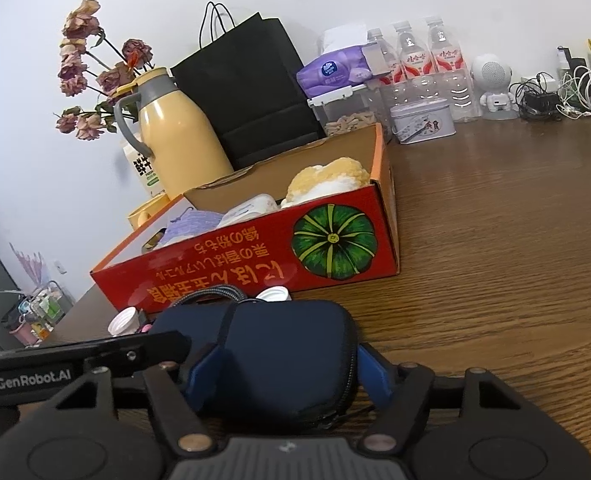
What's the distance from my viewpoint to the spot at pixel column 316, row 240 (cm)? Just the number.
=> 21.3
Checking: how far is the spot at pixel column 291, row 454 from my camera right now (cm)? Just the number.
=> 4.9
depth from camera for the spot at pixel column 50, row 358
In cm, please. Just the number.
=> 8.7
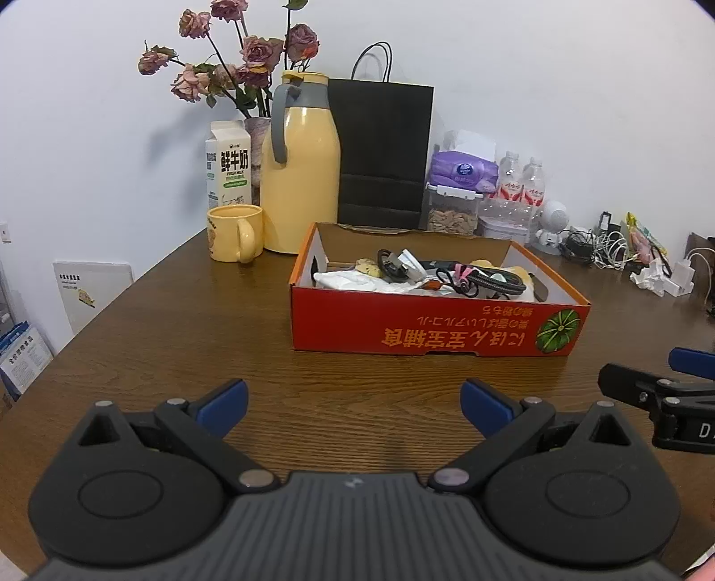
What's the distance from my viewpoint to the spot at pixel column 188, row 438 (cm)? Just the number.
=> 7.1
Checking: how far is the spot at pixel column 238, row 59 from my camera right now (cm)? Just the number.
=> 60.6
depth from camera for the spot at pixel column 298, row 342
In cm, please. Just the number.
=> 32.1
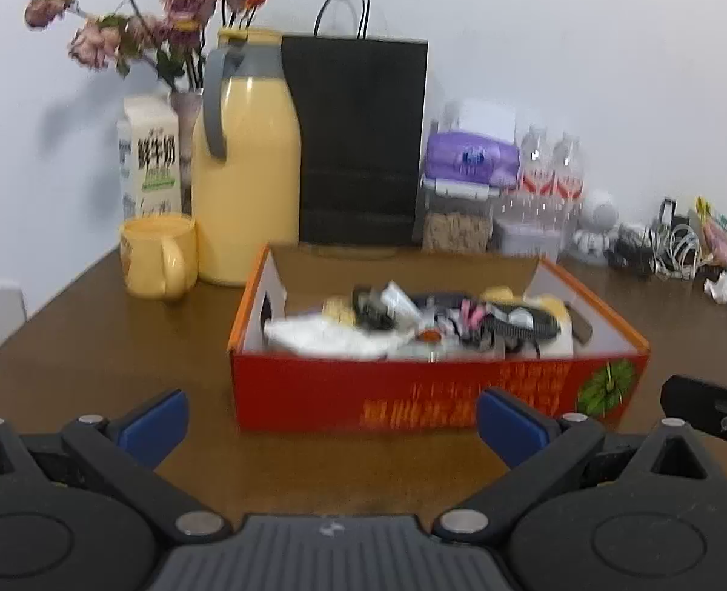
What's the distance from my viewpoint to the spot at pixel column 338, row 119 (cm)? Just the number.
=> 61.4
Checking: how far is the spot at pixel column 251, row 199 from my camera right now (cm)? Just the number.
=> 50.8
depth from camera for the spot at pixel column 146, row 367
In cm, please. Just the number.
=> 36.6
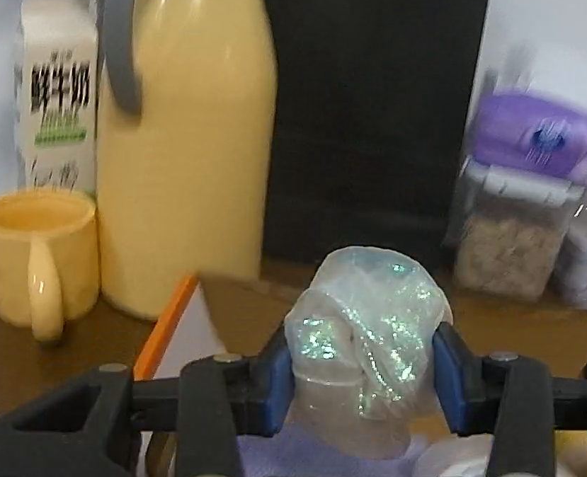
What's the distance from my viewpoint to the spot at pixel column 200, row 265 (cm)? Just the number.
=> 39.1
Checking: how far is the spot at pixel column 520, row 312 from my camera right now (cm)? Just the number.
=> 32.8
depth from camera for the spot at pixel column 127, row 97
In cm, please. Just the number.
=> 32.1
